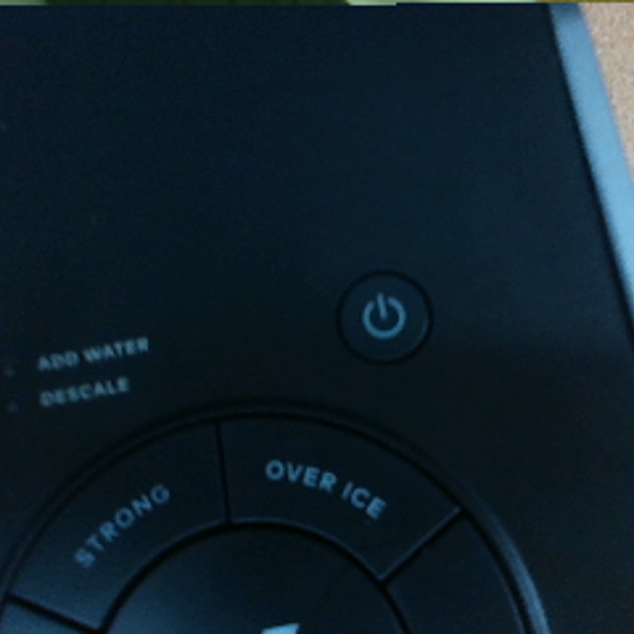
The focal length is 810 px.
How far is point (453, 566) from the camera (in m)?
0.097
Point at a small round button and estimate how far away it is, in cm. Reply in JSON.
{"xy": [384, 315], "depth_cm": 10.6}
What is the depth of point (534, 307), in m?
0.105
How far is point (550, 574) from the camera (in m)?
0.098
